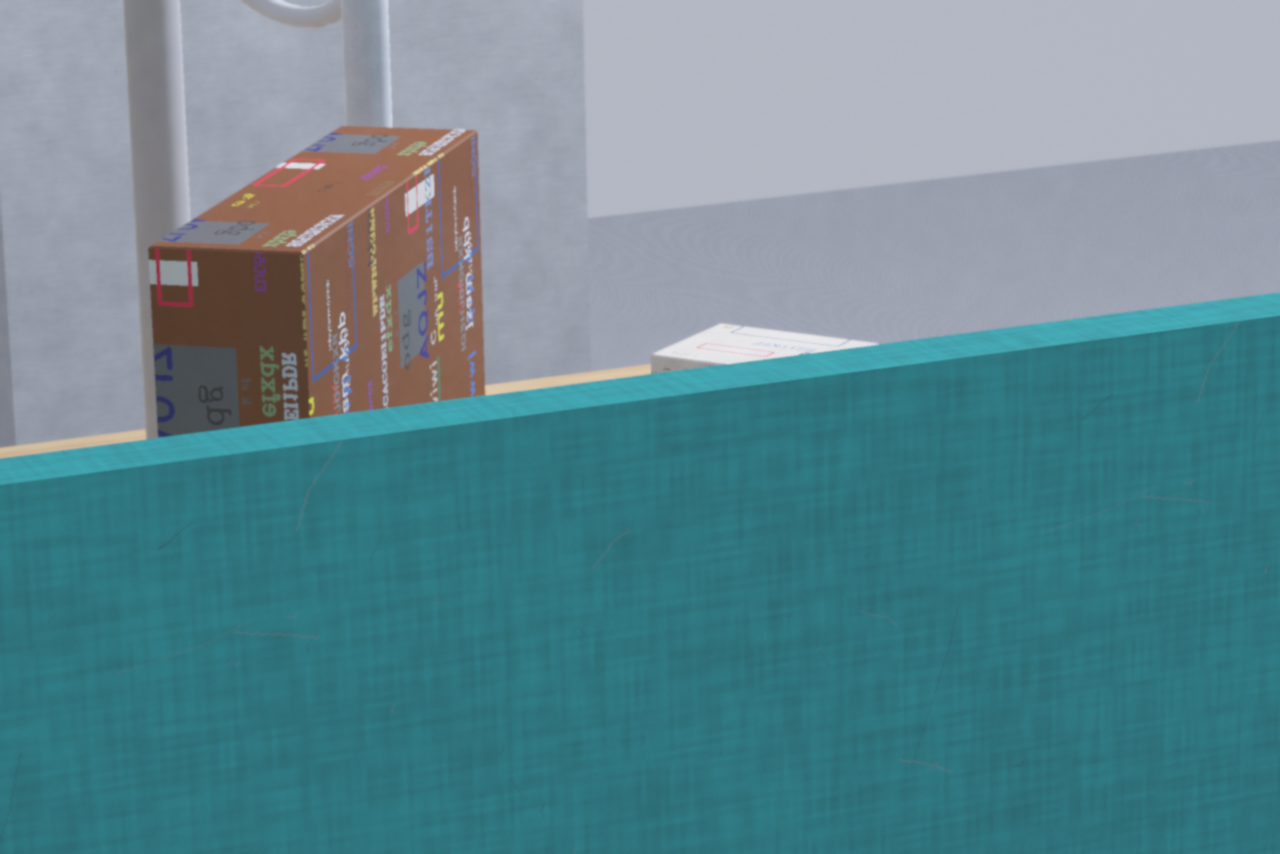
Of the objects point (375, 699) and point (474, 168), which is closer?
point (375, 699)

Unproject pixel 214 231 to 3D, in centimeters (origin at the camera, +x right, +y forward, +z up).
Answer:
(-15.3, 145.1, 7.0)

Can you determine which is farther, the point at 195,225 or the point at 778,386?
the point at 195,225

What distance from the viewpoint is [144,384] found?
79.88 inches

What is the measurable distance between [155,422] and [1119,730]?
3.649 feet

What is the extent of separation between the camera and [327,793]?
2.941ft

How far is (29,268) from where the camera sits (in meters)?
3.868

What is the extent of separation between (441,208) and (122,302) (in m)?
2.375

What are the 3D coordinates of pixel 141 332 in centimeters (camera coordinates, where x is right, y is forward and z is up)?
(-25.0, 202.2, 4.7)

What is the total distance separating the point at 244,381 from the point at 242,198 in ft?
0.320

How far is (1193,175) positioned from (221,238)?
5373 millimetres

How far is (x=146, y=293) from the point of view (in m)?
2.011

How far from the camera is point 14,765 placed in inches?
34.04

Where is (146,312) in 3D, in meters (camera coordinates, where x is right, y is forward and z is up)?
(-0.246, 2.014, 0.057)

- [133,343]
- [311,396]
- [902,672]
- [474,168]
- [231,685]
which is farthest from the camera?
[133,343]

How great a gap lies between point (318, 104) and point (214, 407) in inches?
99.58

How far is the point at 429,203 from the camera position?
156.1cm

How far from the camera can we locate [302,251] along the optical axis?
141.8cm

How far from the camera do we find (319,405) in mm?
1443

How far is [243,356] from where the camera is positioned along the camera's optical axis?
1.433 metres

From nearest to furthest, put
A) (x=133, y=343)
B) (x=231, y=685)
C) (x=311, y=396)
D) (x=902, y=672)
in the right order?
(x=231, y=685)
(x=902, y=672)
(x=311, y=396)
(x=133, y=343)

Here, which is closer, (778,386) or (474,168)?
(778,386)

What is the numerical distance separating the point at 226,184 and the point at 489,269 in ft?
0.968
